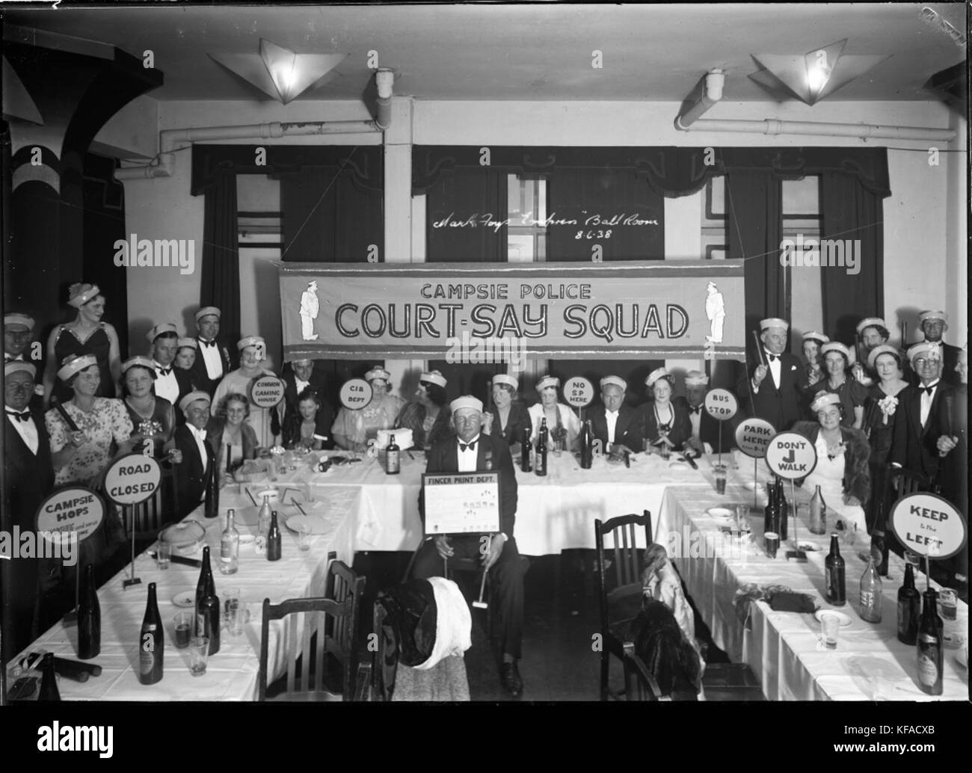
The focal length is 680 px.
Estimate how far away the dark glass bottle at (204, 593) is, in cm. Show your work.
Edge pixels: (207, 545), (195, 634)
Real size ≈ 31.0 cm
Size in pixels = sqrt((207 - 195)^2 + (634 - 545)^2) = 90 px
Depth = focal length * real size / size in pixels = 680 * 31.0 / 90 = 234.2 cm
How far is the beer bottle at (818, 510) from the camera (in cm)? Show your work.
Edge pixels: (818, 485), (818, 535)
Real size ≈ 22.6 cm
Size in pixels = 535 - 485 = 50 px
Depth = focal length * real size / size in pixels = 680 * 22.6 / 50 = 307.4 cm
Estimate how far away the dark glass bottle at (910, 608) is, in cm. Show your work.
Edge pixels: (910, 562), (907, 645)
Real size ≈ 27.2 cm
Size in pixels = sqrt((910 - 907)^2 + (645 - 562)^2) = 83 px
Depth = focal length * real size / size in pixels = 680 * 27.2 / 83 = 222.8 cm
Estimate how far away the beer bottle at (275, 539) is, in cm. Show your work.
Edge pixels: (274, 510), (274, 561)
Real size ≈ 21.1 cm
Size in pixels = 561 - 510 = 51 px
Depth = focal length * real size / size in pixels = 680 * 21.1 / 51 = 281.3 cm
